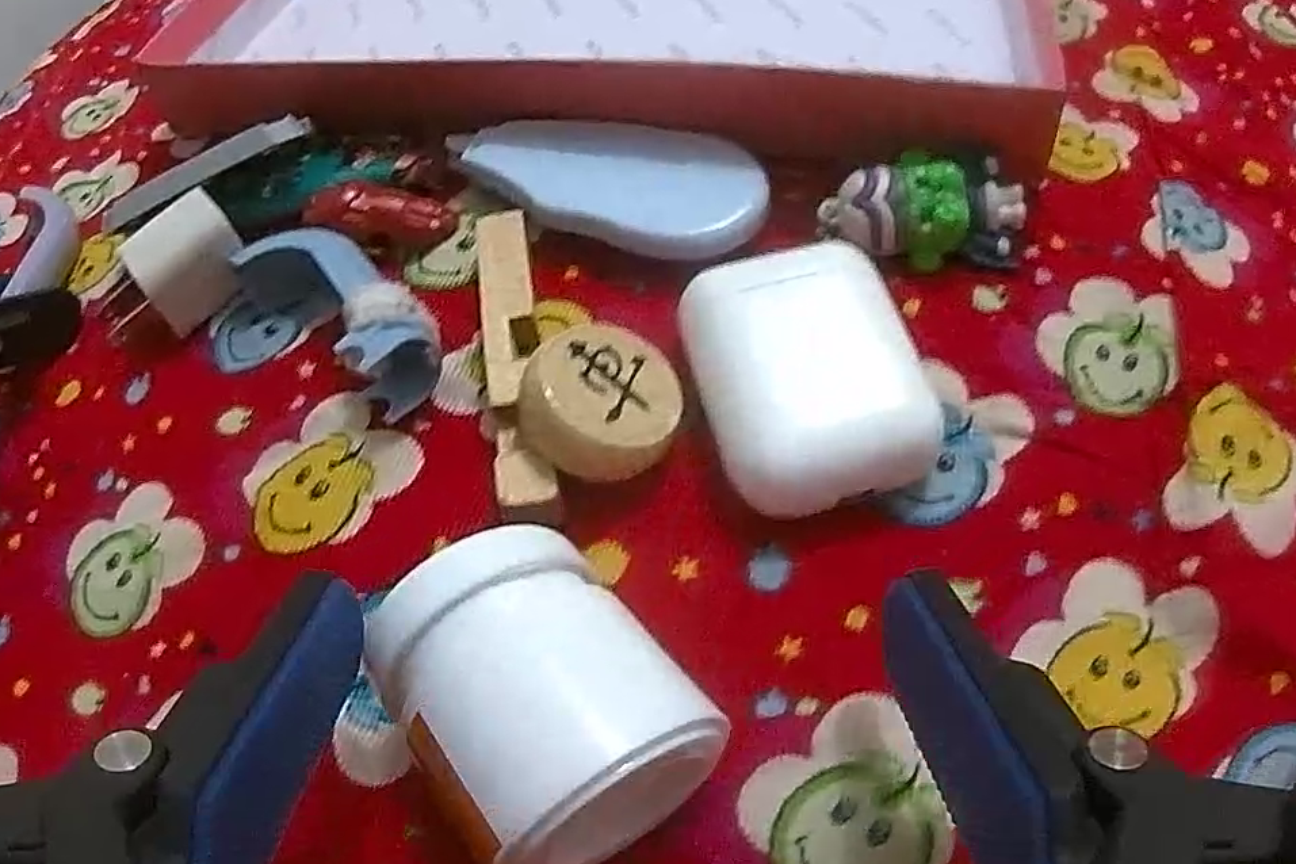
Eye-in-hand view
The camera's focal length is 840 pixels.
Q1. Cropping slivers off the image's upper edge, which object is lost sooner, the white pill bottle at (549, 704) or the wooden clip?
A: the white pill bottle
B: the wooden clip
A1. B

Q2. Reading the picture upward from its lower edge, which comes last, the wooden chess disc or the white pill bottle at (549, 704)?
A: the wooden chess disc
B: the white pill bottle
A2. A

